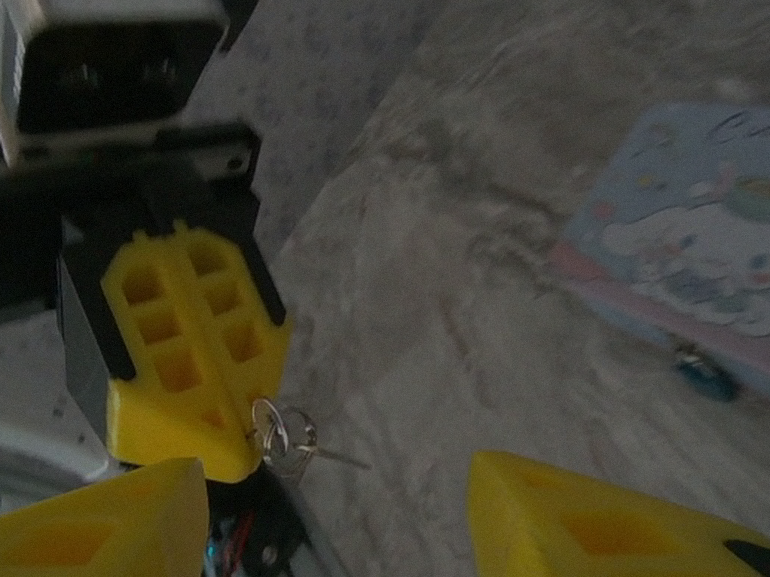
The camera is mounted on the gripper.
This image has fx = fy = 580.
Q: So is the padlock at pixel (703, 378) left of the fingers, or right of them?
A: right
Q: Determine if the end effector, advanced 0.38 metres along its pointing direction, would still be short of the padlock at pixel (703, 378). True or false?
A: false
